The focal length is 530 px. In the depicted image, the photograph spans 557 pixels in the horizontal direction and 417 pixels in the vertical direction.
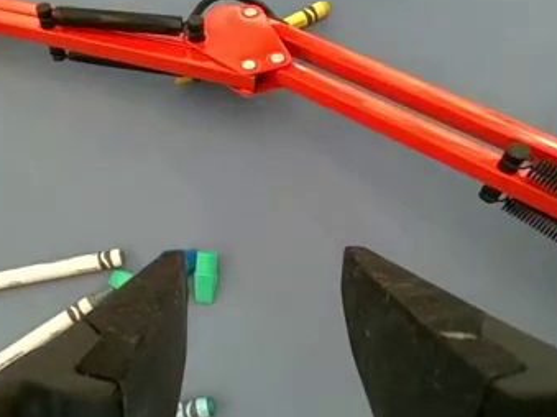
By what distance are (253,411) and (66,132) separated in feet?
0.56

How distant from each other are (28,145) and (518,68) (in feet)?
0.86

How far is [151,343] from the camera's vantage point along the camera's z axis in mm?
76

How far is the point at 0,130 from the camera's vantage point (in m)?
0.28

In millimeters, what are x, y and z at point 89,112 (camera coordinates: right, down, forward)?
(-103, -52, 279)

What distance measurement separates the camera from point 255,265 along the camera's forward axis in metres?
0.26

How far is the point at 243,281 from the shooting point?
25.9 cm

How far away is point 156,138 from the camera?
27.7 cm

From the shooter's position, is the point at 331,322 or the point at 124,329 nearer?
the point at 124,329

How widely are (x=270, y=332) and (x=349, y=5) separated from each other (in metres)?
0.18

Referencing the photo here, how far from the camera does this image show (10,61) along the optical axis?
286 mm

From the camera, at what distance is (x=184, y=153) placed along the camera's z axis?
0.902ft

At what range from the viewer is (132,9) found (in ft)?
0.97

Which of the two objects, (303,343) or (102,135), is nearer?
(303,343)

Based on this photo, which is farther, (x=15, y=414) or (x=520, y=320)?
(x=520, y=320)

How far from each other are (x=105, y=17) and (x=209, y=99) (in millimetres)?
67

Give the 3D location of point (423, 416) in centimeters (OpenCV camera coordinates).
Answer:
(1.9, 2.8, 7.7)

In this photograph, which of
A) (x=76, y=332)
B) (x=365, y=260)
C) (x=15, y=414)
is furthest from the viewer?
(x=365, y=260)

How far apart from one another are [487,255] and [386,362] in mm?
195

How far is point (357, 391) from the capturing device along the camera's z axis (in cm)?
24.9

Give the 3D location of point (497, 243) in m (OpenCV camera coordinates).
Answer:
(0.102, 0.016, 0.268)

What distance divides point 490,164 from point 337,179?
75 mm

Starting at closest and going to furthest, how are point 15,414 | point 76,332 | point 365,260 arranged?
point 15,414 → point 76,332 → point 365,260
